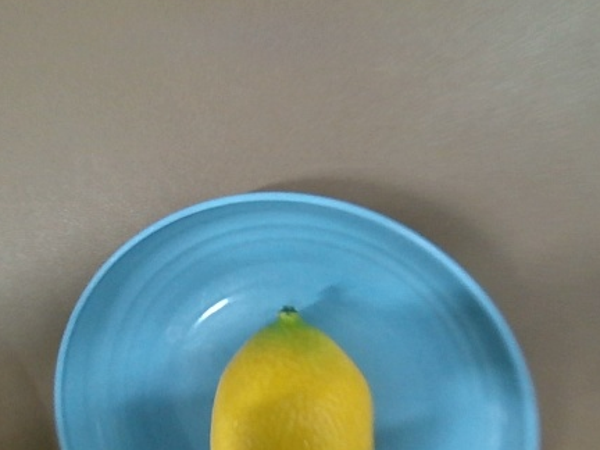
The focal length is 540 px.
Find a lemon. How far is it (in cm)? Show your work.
Position in the image: (293, 436)
Edges: (210, 429), (374, 429)
Apparent span = 374 - 210 = 164 px
True span ≈ 5.8 cm
Distance = focal length × true span / apparent span = 540 × 5.8 / 164 = 19.1 cm
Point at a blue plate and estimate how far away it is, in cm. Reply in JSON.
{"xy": [436, 324], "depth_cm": 21.2}
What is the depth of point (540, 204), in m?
0.207
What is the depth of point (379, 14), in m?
0.199
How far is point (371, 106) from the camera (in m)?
0.208
